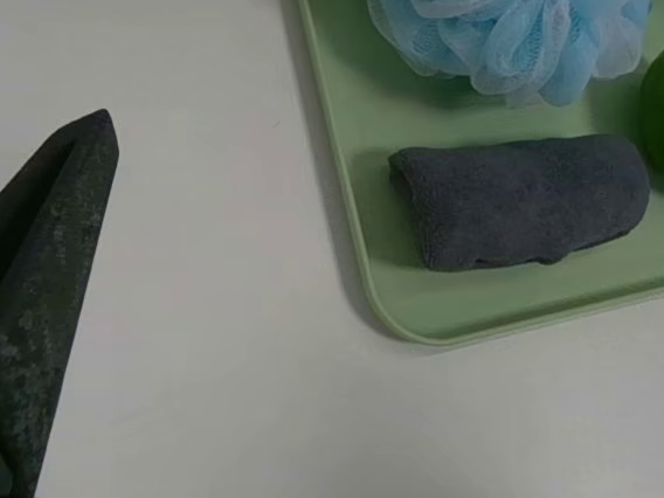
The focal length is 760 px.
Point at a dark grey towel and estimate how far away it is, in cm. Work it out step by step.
Pixel: (526, 200)
Edges: (517, 141), (525, 262)
Apparent size = √((525 - 517)² + (262 - 141)²) = 121 px
True size ≈ 5.6 cm
Depth = focal length × true size / apparent size = 760 × 5.6 / 121 = 35.2 cm
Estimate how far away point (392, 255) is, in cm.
35.6
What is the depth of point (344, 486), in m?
0.319
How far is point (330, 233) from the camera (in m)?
0.354
